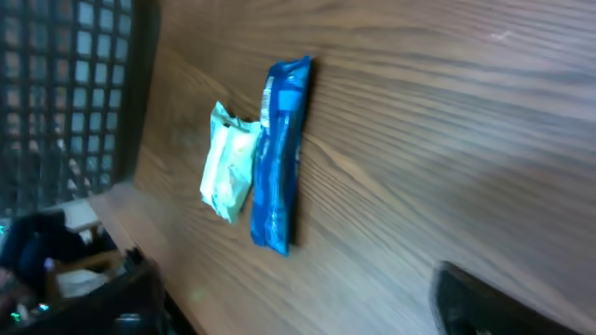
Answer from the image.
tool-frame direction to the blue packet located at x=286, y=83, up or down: Up.
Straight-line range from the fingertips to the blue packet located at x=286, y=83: 205 mm.
